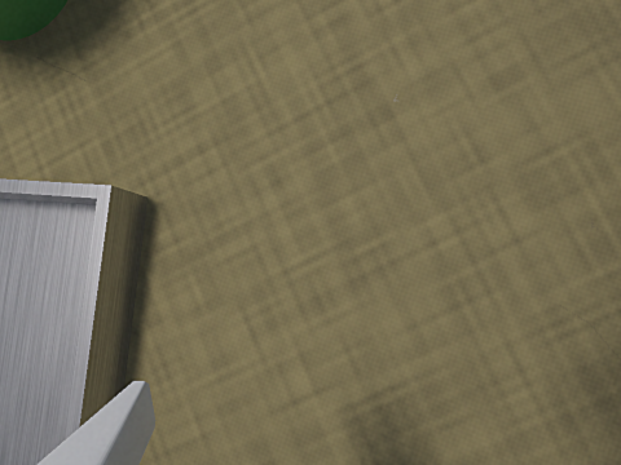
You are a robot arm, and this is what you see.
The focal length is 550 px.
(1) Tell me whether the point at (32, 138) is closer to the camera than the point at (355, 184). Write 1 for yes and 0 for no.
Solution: 0
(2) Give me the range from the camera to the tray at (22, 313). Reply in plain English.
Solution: The tray at (22, 313) sits about 8.9 inches away.
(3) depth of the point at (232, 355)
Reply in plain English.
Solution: Its depth is about 8.1 inches.
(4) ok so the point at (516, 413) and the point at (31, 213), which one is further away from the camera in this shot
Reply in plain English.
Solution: That's the point at (31, 213).
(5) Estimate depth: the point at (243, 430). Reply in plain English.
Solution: Depth: 7.9 inches.
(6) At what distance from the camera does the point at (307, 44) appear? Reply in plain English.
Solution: It's 8.4 inches away.
